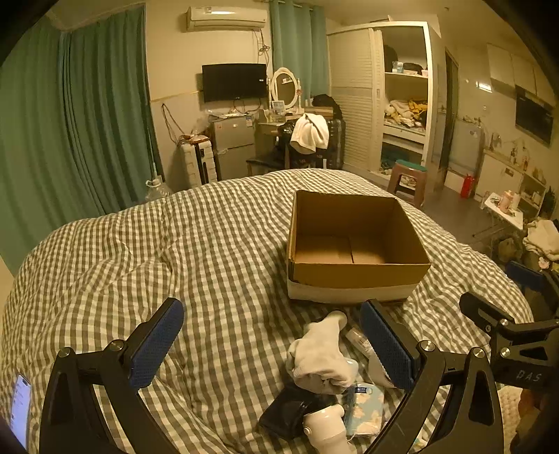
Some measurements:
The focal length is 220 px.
Identify the one closer to the camera: the spot at pixel (349, 398) or the spot at pixel (189, 349). Answer in a sentence.
It's the spot at pixel (349, 398).

Estimate how far from the lens the spot at pixel (371, 95) is. Report lengths in m. Answer in a sentence.
I'd say 1.95 metres.

At what distance from the camera does the spot at pixel (376, 171) appear (m)? Tell me briefly.
About 2.45 metres from the camera.

